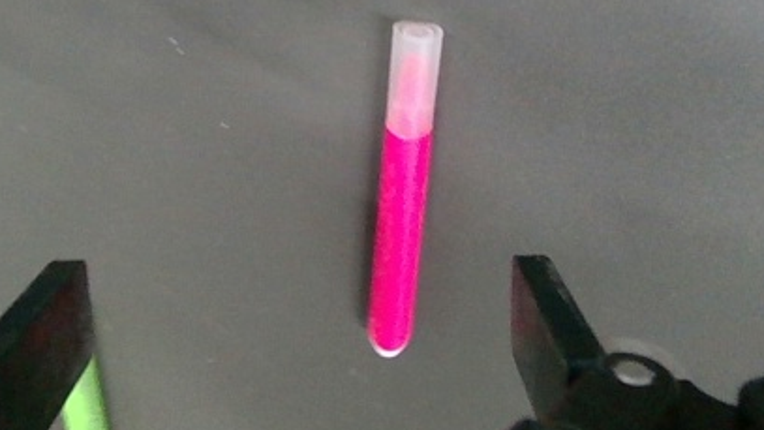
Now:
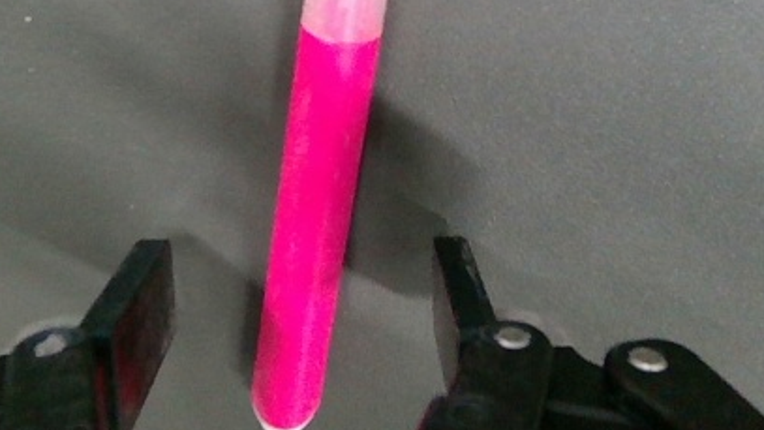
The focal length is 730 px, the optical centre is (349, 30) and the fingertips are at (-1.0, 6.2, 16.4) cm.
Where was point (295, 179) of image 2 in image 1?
[390, 212]
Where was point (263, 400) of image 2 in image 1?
[377, 333]
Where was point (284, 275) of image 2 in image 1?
[383, 268]
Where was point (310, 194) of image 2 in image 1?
[398, 219]
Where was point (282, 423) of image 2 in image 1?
[388, 346]
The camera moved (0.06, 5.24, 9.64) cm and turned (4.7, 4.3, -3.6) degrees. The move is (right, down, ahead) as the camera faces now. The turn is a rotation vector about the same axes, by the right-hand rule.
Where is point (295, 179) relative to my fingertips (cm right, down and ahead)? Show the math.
Same point in image 1: (390, 212)
Lens distortion: small
With the camera's turn undone = (390, 212) rotated by (-4.7, -4.3, 3.6) degrees = (322, 277)
Shift in y = 277 - 179 = 98 px
Pixels from centre = 277 - 30 = 247 px
Depth = (focal length * move down - pixels from centre * move ahead) / shift = (730 * 5.24 - 247 * 9.64) / 98 = (3825.2 - 2381.08) / 98 = 1444.12 / 98 = 14.7 cm
Right of the camera = (x - centre x) * depth / focal length = (295 - 349) * 14.7 / 730 = -1.1 cm
Down from the camera = (y - centre y) * depth / focal length = (179 - 30) * 14.7 / 730 = 3.0 cm
From the fingertips = (right, down, depth) - fingertips = (-1.1, 3.0, 14.7) - (-1.0, 6.2, 16.4) = (-0.1, -3.2, -1.7) cm
Would the fingertips close on that exact spot? no
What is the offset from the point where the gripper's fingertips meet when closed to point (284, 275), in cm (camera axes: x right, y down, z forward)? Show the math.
Same point in image 1: (383, 268)
Lens distortion: small
With the camera's turn undone = (383, 268) rotated by (-4.7, -4.3, 3.6) degrees = (311, 336)
Shift in y = 336 - 275 = 61 px
Pixels from centre = 336 - 30 = 306 px
Depth = (focal length * move down - pixels from centre * move ahead) / shift = (730 * 5.24 - 306 * 9.64) / 61 = (3825.2 - 2949.84) / 61 = 875.36 / 61 = 14.4 cm
Right of the camera = (x - centre x) * depth / focal length = (284 - 349) * 14.4 / 730 = -1.3 cm
Down from the camera = (y - centre y) * depth / focal length = (275 - 30) * 14.4 / 730 = 4.8 cm
From the fingertips = (right, down, depth) - fingertips = (-1.3, 4.8, 14.4) - (-1.0, 6.2, 16.4) = (-0.3, -1.4, -2.0) cm
Would the fingertips close on that exact spot? maybe
